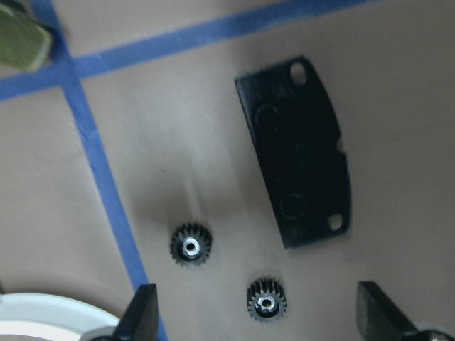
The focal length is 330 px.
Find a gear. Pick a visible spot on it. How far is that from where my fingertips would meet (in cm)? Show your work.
Where the fingertips would meet: pixel (255, 290), depth ~ 16.0 cm
Gear: pixel (266, 298), depth ~ 18.2 cm
Ahead = object depth - fingertip depth = 18.2 - 16.0 = 2.2 cm
Right of the fingertips ~ 0.8 cm
Down from the fingertips ~ 1.3 cm
Distance = sqrt(ahead**2 + right**2 + down**2) = sqrt(2.2**2 + 0.8**2 + 1.3**2) = 2.7 cm
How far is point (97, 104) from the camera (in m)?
0.162
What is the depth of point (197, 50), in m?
0.156
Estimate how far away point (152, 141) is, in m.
0.166
